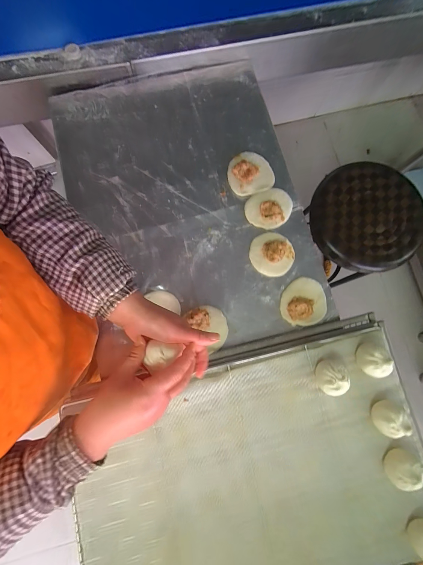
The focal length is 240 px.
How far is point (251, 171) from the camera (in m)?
0.511
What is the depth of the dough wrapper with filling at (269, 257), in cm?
48.7
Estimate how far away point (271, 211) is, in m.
0.496
